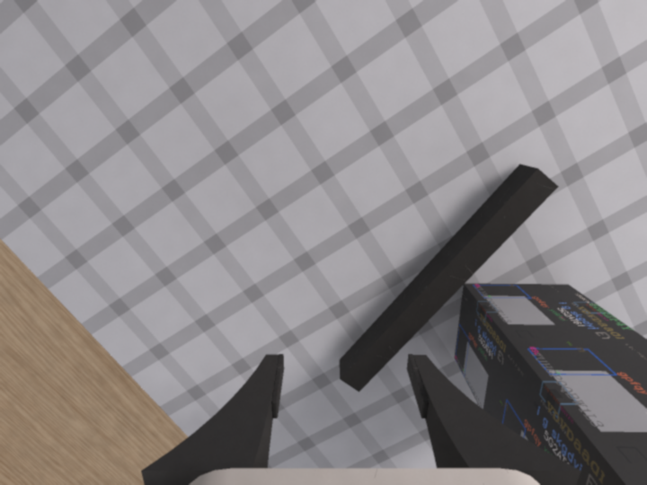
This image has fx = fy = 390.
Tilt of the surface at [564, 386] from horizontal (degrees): 90
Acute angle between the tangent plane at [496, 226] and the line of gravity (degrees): 90
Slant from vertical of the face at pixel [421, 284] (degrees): 1
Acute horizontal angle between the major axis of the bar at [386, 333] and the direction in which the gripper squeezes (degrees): 53
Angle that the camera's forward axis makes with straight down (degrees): 18
